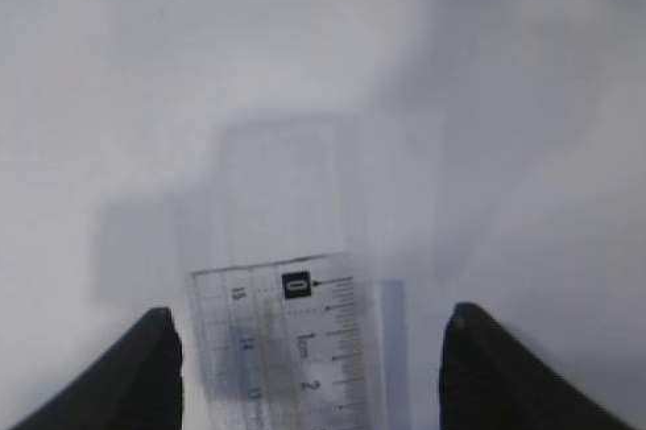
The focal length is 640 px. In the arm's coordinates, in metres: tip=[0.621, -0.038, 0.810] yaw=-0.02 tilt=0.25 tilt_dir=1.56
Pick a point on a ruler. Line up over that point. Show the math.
Ruler: at (285, 385)
Spot straight below the gripper: (307, 323)
Error right in the picture ~ -0.005 m
Error up in the picture ~ -0.012 m
Picture right, in the arm's axes = (cos(yaw), sin(yaw)) = (cos(-0.02), sin(-0.02)) = (1.000, -0.020)
Picture up, in the arm's axes = (-sin(yaw), cos(yaw)) = (0.020, 1.000)
Move = error right * picture right + error up * picture up = -0.005 * (1.000, -0.020) + (-0.012) * (0.020, 1.000) = (-0.005, -0.012) m
Goal = tip + move = (0.621, -0.038) + (-0.005, -0.012) = (0.616, -0.050) m
Distance to move = sqrt((-0.005)**2 + (-0.012)**2) = 0.013 m
Lined up before the move (within 0.02 m)? 0.013 < 0.02, so yes
